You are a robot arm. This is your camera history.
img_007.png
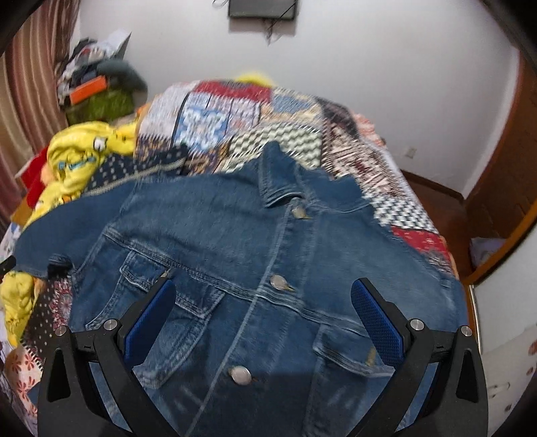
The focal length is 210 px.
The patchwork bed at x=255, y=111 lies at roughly 0.513 m from the camera.
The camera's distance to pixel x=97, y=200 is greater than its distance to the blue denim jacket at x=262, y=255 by 0.045 m.
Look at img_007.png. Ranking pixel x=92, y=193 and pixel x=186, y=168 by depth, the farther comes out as pixel x=186, y=168.
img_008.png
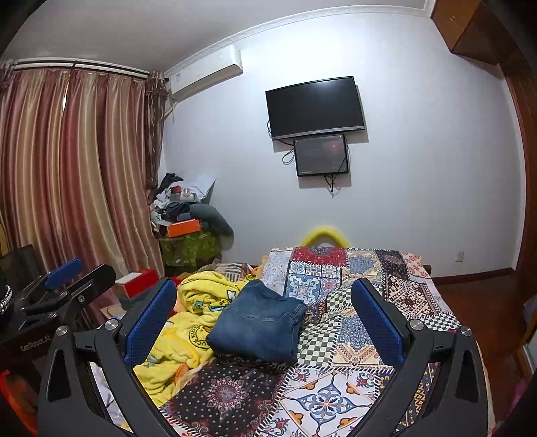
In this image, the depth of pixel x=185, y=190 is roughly 1.746 m.
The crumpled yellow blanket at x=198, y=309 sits 0.641 m from the camera.
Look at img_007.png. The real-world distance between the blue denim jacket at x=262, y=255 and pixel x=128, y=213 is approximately 0.194 m.
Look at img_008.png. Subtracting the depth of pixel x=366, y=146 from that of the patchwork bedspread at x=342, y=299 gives -0.702 m.
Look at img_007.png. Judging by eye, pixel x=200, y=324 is 0.170 m from the camera.
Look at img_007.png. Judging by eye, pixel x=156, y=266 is 0.203 m from the camera.
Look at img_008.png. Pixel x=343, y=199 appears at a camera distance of 1.474 m.
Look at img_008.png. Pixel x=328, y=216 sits 1.551 m from the camera.
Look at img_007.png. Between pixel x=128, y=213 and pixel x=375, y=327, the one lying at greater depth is pixel x=128, y=213.
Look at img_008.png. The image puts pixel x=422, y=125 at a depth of 1.067 m.
